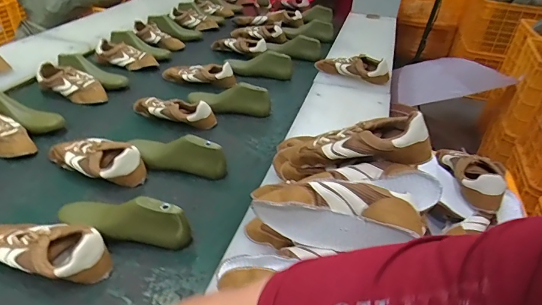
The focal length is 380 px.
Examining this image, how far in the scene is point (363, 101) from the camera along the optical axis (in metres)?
1.178

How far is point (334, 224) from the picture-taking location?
0.539 metres

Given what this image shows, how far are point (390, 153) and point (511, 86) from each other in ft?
6.267

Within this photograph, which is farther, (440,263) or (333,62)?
(333,62)

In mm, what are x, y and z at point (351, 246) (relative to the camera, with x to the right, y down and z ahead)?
(116, 136, 540)

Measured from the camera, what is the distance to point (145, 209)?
0.646m

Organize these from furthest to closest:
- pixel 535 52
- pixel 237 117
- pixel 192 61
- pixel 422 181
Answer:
pixel 535 52, pixel 192 61, pixel 237 117, pixel 422 181

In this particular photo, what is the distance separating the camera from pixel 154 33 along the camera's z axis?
151.4 cm

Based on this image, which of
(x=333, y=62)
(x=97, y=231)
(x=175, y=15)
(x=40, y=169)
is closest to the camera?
(x=97, y=231)

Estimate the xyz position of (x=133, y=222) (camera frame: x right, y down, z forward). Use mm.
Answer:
(-238, 121, 653)

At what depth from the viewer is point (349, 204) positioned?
1.702 ft

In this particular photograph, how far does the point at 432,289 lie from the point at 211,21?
1.769 m

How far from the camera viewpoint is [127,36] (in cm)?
141.5

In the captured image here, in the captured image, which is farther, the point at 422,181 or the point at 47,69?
the point at 47,69

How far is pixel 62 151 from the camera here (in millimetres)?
834

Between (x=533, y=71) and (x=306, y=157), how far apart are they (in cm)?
167.6

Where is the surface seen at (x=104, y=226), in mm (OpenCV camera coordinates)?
(-288, 128, 656)

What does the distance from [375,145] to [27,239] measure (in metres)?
0.583

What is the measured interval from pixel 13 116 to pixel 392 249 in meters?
1.016

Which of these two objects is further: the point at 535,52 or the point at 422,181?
the point at 535,52

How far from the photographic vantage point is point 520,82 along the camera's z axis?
194.9cm

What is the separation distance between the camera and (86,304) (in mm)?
584

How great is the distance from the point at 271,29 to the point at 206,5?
44.6 centimetres
